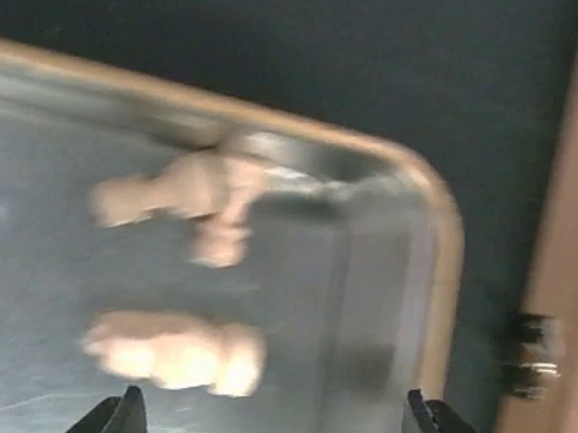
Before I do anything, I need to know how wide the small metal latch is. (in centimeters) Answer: about 1.6 centimetres
